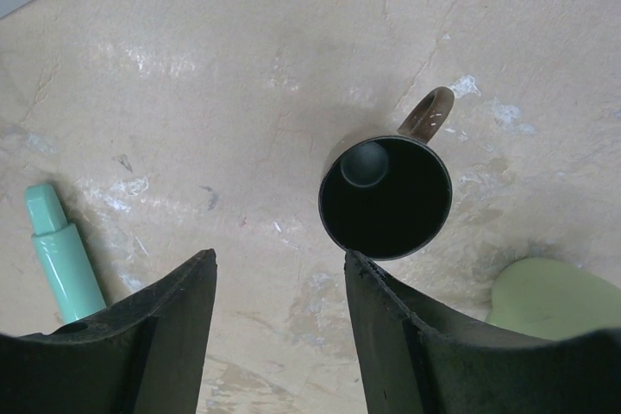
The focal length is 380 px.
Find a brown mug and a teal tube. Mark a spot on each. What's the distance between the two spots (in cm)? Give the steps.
Brown mug: at (386, 180), depth: about 26.4 cm
Teal tube: at (56, 237), depth: about 27.8 cm
Offset across the image: about 24.6 cm
Depth offset = 27.8 - 26.4 = 1.4 cm
Total distance = sqrt(offset across the image^2 + depth offset^2) = sqrt(24.6^2 + 1.4^2) = 24.6 cm
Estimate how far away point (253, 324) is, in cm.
32.8
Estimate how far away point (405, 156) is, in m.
0.230
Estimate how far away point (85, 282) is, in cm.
29.4
